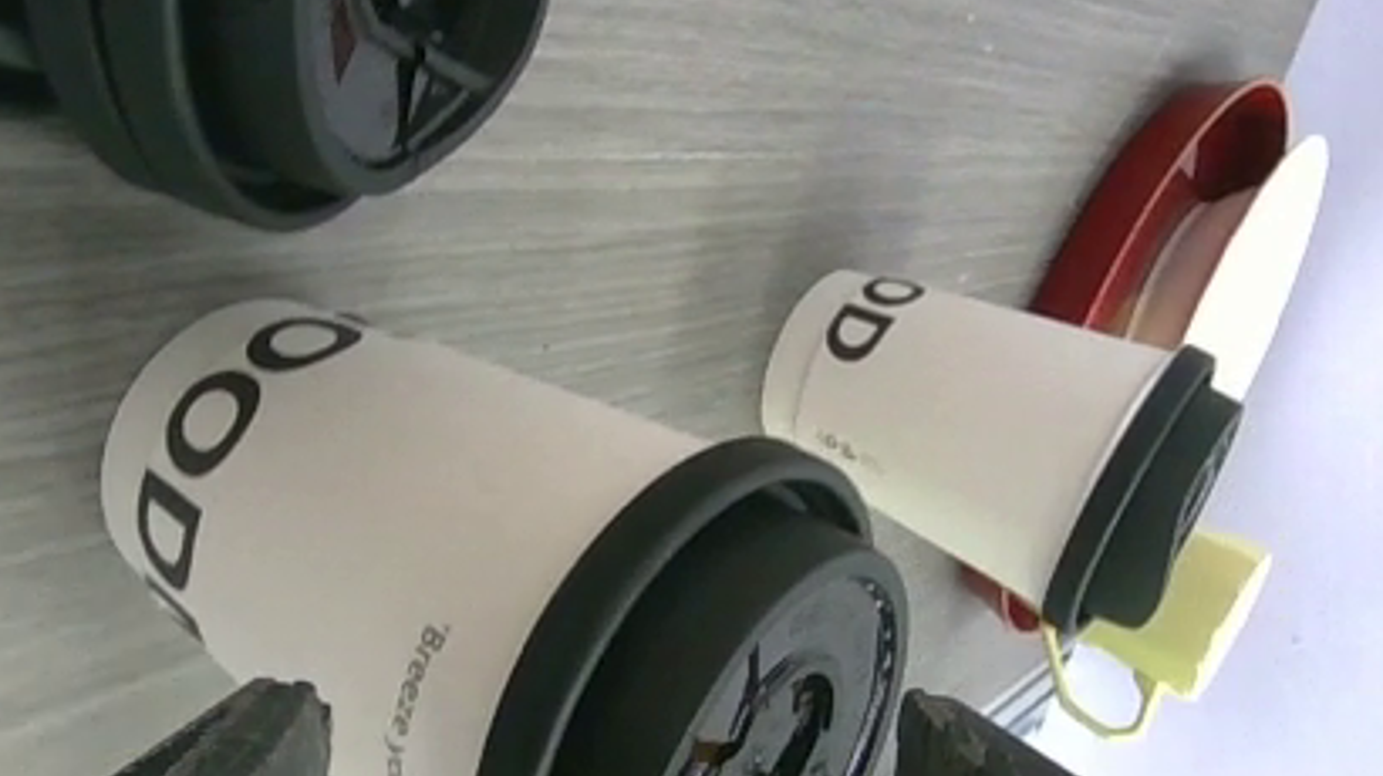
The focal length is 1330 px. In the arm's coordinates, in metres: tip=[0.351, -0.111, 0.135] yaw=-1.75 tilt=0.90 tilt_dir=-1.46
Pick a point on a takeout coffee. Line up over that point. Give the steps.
Takeout coffee: at (399, 568)
Going straight down, the gripper lands at: (17, 359)
Offset right in the image: about 0.011 m
Offset up in the image: about -0.010 m
Image right, in the arm's axes = (cos(yaw), sin(yaw)) = (cos(-1.75), sin(-1.75)) = (-0.178, -0.984)
Image up, in the arm's axes = (-sin(yaw), cos(yaw)) = (0.984, -0.178)
Move = offset right * image right + offset up * image up = 0.011 * (-0.178, -0.984) + (-0.010) * (0.984, -0.178) = (-0.012, -0.009) m
Target = tip + move = (0.351, -0.111) + (-0.012, -0.009) = (0.339, -0.120) m
Length of the move = sqrt((-0.012)^2 + (-0.009)^2) = 0.015 m
Lined up already (within 0.02 m)? 0.015 < 0.02, so yes
